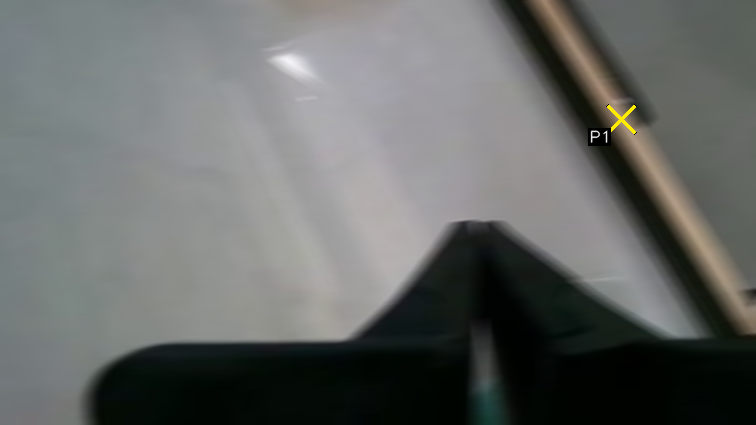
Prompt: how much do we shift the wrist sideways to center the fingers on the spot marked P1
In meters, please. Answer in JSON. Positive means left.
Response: {"left_m": -0.14}

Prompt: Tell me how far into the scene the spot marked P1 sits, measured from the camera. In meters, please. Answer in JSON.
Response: {"value_m": 0.40}

